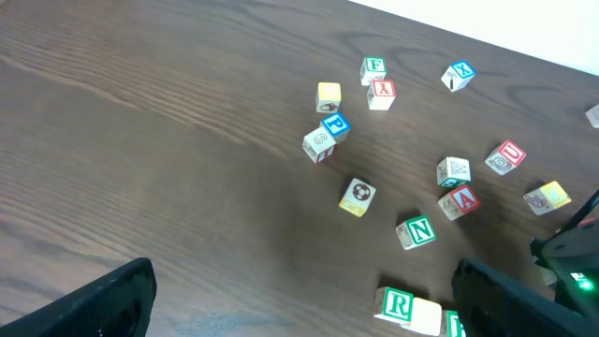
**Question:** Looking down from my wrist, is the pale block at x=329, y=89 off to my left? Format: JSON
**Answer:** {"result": false}

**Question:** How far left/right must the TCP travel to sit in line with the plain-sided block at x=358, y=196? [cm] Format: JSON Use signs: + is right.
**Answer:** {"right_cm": 6.7}

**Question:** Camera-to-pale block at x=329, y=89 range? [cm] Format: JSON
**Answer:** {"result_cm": 42.0}

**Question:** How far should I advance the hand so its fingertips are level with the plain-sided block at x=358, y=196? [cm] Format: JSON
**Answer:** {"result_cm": 23.4}

